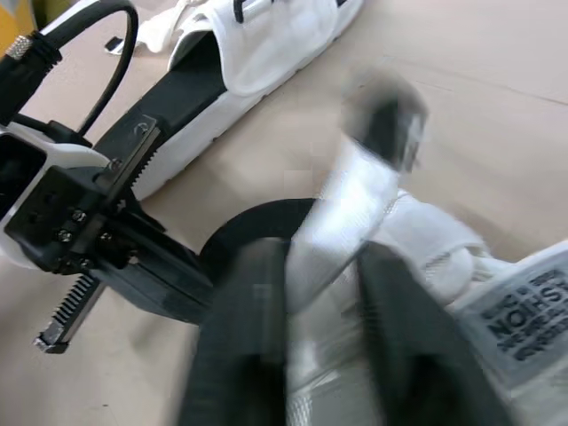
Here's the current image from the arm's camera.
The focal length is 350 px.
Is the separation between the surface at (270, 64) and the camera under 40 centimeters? Yep
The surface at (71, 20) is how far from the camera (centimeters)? Looks like 14.3 centimeters.
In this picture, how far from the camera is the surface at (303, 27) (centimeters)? That's 25.1 centimeters.
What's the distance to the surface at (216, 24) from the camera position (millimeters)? 215 millimeters, roughly.
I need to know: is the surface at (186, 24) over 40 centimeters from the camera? Nope
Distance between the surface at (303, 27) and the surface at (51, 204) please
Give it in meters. Somewhere around 0.205 meters.
